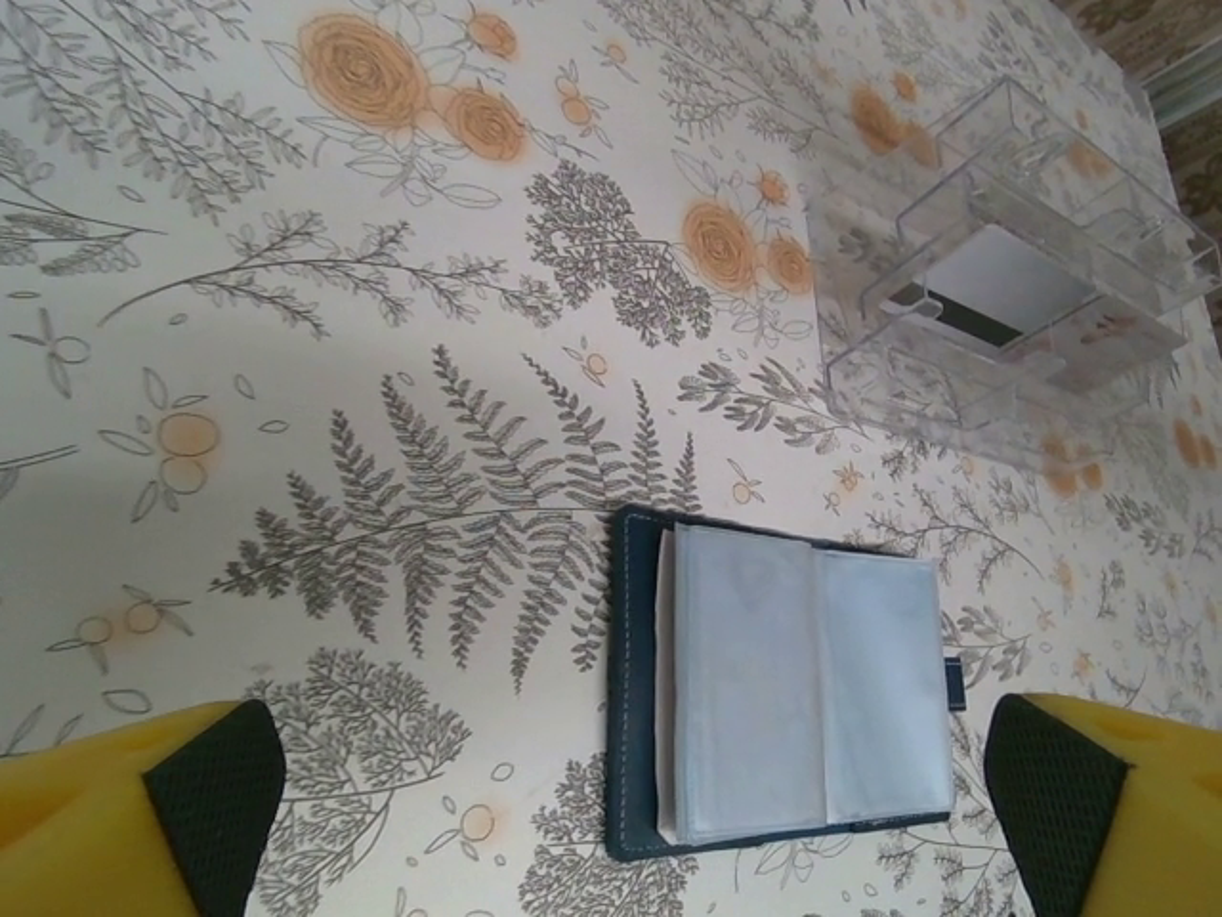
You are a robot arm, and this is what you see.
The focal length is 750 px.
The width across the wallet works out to 10 cm.
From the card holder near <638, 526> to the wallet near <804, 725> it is 9 cm.
